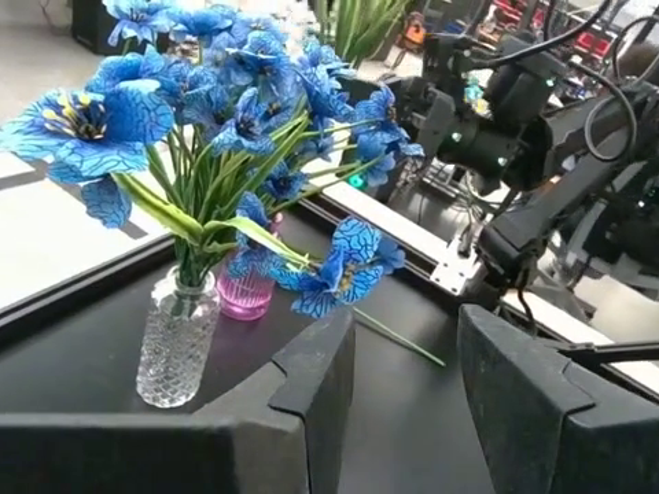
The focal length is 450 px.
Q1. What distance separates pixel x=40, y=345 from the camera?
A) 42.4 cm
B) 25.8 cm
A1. A

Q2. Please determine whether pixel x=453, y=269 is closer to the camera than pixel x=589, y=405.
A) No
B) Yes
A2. A

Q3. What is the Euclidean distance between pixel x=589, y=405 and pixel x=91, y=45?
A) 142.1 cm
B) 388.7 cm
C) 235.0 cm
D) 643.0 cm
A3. B

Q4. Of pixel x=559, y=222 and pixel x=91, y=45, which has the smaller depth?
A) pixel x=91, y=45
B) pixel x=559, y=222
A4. B

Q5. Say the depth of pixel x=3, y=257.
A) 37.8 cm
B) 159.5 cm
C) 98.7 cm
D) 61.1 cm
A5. B

